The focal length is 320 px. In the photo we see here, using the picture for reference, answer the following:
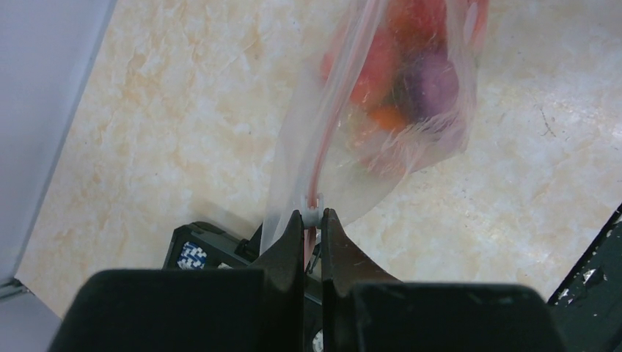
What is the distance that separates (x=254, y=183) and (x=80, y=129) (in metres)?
0.332

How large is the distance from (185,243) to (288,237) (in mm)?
341

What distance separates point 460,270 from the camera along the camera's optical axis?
35.7 centimetres

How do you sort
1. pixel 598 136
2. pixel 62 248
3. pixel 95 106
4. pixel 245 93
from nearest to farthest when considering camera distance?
pixel 598 136 < pixel 245 93 < pixel 95 106 < pixel 62 248

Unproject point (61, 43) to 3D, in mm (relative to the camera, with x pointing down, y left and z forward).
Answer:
(-204, 393, 483)

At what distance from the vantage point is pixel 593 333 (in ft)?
1.046

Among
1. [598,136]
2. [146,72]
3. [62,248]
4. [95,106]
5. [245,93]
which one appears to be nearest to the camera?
[598,136]

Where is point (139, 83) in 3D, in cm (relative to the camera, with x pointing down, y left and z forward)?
(-14.0, 26.9, 47.9)

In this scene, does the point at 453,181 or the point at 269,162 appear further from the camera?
the point at 269,162

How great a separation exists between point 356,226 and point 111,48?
0.468 metres

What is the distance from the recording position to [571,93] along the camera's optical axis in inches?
12.61

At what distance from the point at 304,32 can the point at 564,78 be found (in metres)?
0.292

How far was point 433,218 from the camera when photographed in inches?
14.31

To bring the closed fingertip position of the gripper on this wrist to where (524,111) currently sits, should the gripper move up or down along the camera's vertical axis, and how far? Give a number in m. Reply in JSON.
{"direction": "up", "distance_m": 0.088}

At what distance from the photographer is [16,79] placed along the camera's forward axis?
0.459 m

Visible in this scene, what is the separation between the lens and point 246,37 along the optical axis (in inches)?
16.71

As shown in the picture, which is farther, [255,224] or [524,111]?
[255,224]

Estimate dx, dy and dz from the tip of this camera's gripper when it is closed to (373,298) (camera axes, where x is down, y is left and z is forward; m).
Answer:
(-0.007, -0.006, -0.116)

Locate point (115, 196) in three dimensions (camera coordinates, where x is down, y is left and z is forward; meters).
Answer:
(0.033, 0.320, 0.501)

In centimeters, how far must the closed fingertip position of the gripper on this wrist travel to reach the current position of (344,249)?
5.4

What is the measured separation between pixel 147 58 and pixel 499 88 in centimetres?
47.9

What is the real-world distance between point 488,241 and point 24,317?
785 mm

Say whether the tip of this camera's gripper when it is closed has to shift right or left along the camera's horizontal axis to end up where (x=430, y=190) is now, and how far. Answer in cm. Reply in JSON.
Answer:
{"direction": "right", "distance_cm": 13.2}

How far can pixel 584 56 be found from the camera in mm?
316

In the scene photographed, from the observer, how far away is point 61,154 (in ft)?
1.755

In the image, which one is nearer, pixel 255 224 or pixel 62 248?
pixel 255 224

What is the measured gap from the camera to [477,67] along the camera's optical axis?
345mm
